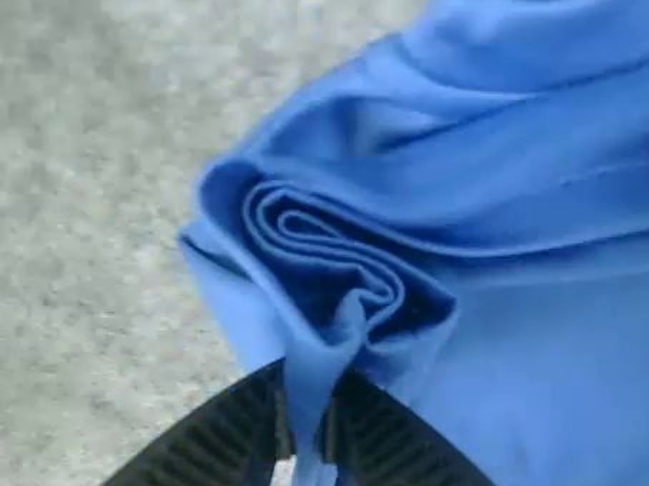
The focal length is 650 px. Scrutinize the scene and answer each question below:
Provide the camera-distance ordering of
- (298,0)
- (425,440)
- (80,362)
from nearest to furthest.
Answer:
1. (425,440)
2. (298,0)
3. (80,362)

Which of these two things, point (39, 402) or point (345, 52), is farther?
point (39, 402)

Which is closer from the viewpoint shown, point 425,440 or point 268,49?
point 425,440

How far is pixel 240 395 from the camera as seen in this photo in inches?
4.55

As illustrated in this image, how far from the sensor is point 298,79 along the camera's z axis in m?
0.146

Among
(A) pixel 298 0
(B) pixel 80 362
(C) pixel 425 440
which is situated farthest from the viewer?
(B) pixel 80 362

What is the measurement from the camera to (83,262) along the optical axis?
6.71 inches

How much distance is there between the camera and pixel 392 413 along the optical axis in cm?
11.2

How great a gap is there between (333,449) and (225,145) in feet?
0.249

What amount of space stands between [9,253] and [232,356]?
0.210 feet

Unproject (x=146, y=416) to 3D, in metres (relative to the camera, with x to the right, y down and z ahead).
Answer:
(-0.053, 0.052, 0.195)

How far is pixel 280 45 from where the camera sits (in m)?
0.144

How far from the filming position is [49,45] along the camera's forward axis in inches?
5.81

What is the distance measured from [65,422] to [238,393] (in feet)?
0.349

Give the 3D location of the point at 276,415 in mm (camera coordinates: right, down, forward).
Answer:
(-9, 31, 117)

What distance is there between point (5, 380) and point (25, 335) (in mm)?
19

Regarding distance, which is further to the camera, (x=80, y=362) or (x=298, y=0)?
(x=80, y=362)

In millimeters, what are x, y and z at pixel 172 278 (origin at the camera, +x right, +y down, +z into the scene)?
(-40, 9, 172)

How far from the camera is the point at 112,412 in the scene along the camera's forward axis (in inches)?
7.65

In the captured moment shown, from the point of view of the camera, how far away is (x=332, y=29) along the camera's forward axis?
142 millimetres

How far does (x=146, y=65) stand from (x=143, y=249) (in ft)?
0.153

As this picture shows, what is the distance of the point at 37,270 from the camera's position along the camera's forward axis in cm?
17.2
